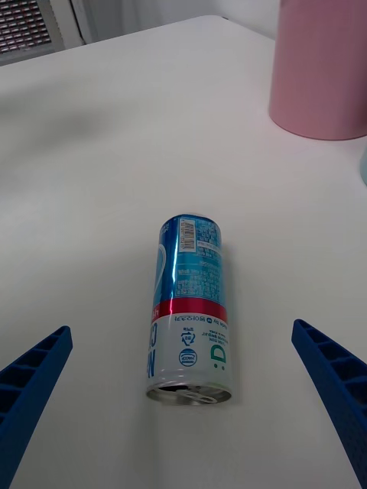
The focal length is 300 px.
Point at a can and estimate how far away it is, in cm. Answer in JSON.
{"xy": [189, 338], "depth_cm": 17.6}
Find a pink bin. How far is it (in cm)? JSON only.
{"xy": [320, 70], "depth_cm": 32.0}
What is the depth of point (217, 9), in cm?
75.8
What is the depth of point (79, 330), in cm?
24.0
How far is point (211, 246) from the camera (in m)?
0.226
